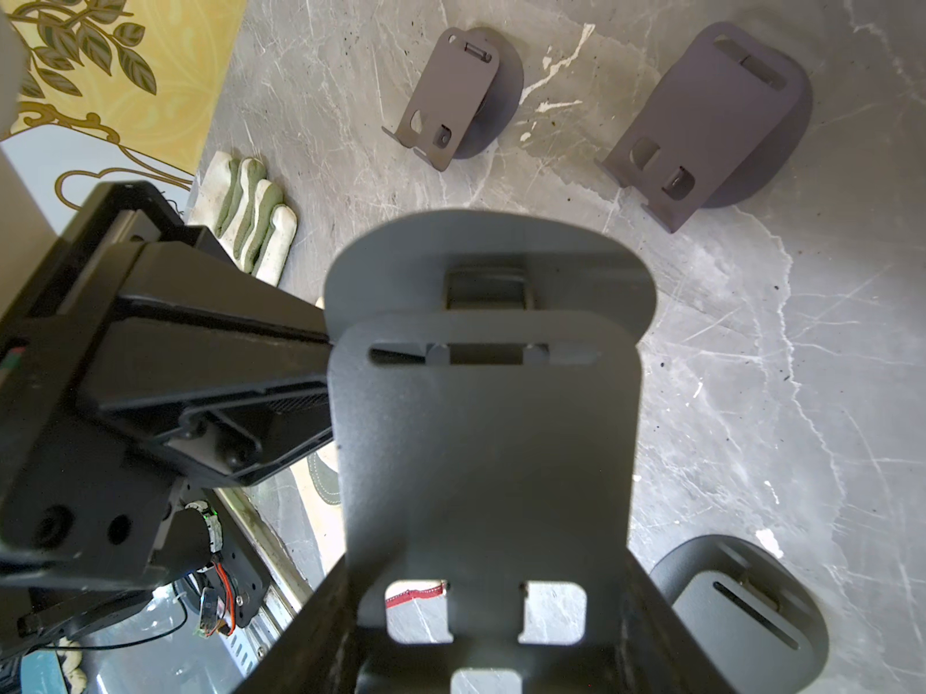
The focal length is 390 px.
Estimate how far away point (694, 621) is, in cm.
22.4
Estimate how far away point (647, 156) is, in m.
0.227
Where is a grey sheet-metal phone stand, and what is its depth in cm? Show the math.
Position in the image: (716, 131)
Edges: (656, 86), (771, 178)
Size in pixels = sqrt((771 - 656)^2 + (178 - 86)^2) = 147 px
Real size: about 7.7 cm
Distance from the camera = focal length * real size / size in pixels = 390 * 7.7 / 147 = 20.4 cm
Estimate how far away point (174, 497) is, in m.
0.111
